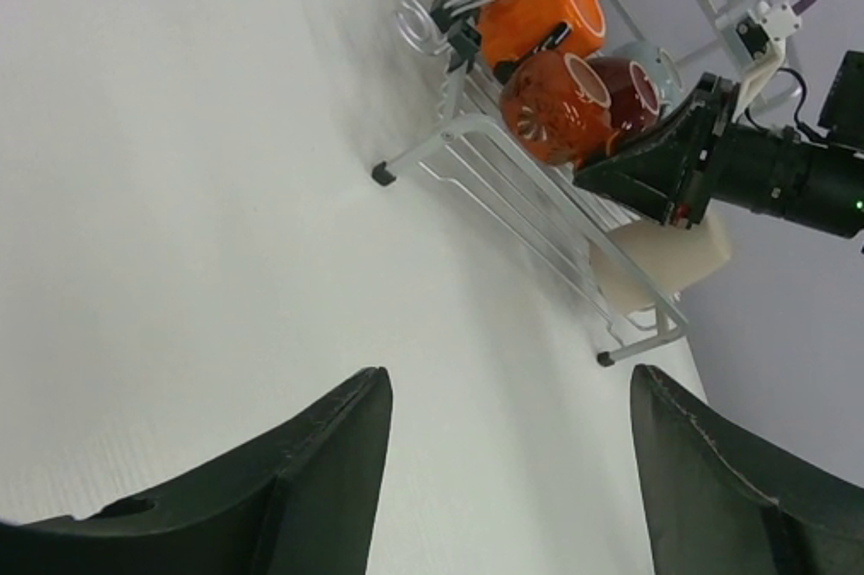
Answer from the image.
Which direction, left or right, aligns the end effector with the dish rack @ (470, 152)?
Left.

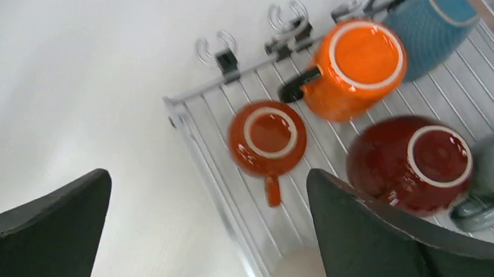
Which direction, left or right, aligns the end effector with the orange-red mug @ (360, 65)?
Right.

